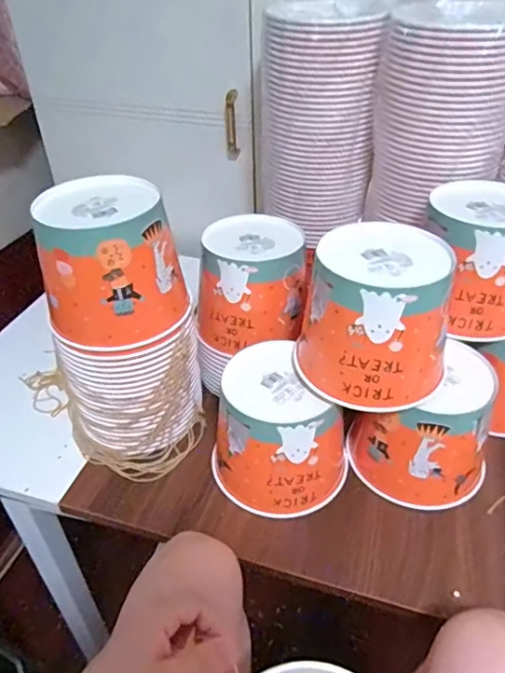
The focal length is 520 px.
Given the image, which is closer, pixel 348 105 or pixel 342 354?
pixel 342 354

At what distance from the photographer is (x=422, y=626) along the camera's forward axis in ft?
1.618

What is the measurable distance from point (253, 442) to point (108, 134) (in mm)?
985

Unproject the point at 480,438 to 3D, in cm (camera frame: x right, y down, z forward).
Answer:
(24.4, 10.9, 55.7)

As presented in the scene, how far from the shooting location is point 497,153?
25.56 inches

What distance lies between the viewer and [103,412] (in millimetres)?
620

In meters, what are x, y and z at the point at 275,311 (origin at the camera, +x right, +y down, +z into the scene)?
(0.028, -0.031, 0.646)

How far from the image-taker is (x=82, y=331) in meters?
0.550

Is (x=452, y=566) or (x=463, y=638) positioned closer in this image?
(x=463, y=638)

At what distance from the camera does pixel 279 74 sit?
2.230 feet

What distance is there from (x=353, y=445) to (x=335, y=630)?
200 mm

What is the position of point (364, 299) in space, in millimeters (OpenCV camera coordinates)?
(100, -33, 462)

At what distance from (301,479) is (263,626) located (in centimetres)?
14.7

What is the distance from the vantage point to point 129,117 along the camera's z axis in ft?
4.121

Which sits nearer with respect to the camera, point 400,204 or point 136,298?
point 136,298

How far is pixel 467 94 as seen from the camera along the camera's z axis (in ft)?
2.035

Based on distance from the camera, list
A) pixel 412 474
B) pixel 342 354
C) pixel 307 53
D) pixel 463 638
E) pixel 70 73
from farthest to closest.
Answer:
pixel 70 73 → pixel 307 53 → pixel 412 474 → pixel 342 354 → pixel 463 638

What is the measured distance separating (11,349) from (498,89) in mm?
812

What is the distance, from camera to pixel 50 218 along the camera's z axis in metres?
0.524

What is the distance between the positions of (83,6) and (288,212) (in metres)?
0.737

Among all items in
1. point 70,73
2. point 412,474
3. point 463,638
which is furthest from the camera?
point 70,73

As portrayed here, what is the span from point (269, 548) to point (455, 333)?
12.65 inches

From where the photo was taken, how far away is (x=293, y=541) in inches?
21.95
